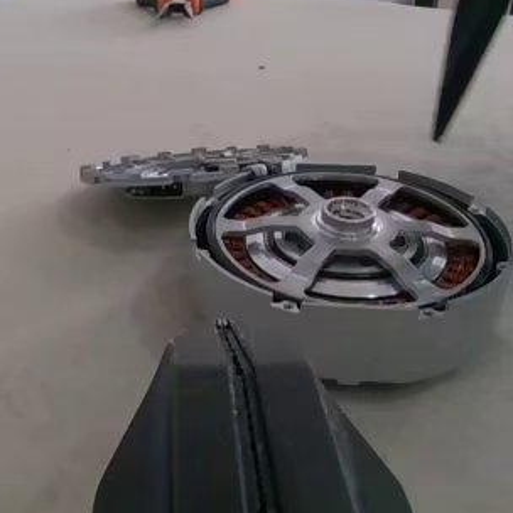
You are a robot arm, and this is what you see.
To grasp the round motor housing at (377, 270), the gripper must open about 8.8 centimetres.
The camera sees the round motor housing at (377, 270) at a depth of 19.1 centimetres.
